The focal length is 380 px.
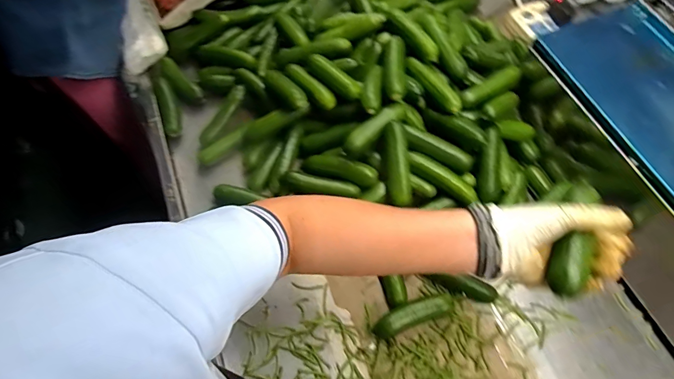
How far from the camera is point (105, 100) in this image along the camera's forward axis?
2.549ft

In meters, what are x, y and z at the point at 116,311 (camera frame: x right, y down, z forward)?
(-0.106, 0.059, 0.184)

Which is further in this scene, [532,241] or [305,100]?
[305,100]

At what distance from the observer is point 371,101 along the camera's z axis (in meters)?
0.56

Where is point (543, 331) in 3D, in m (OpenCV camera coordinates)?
(0.291, 0.201, 0.537)

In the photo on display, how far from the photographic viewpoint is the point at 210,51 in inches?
26.68

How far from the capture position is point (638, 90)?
0.52 meters

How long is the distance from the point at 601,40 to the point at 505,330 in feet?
1.43

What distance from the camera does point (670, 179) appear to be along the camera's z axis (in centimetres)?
45.5

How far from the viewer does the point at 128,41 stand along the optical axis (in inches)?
26.61

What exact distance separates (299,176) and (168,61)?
355 mm

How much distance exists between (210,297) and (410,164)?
37.4 cm

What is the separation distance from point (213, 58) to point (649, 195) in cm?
74.9

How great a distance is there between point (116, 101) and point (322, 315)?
24.18 inches

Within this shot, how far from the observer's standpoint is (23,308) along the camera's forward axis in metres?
0.16

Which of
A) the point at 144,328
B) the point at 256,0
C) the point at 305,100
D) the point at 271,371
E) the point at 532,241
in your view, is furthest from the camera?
the point at 256,0

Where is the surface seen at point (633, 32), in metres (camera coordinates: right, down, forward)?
(0.427, -0.226, 0.548)

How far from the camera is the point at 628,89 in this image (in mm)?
519

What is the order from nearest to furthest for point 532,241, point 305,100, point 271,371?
point 532,241 → point 271,371 → point 305,100

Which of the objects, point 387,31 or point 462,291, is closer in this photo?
point 462,291

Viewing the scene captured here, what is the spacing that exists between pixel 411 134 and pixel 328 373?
0.34 metres

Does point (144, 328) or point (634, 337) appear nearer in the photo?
point (144, 328)

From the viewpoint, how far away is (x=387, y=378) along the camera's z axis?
0.50 meters
